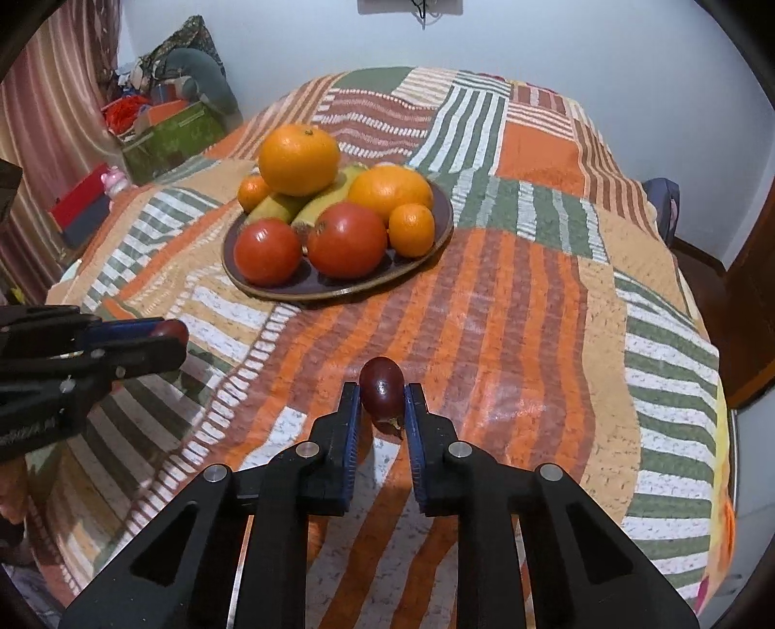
- Not the length, the width: how wide is the small orange at (412, 226)?
(1) 14 millimetres (2) 28 millimetres
- (2) 28 millimetres
- Given the striped patchwork cover and the plate, return the one closer to the camera.
(1) the striped patchwork cover (2) the plate
- (1) the striped patchwork cover
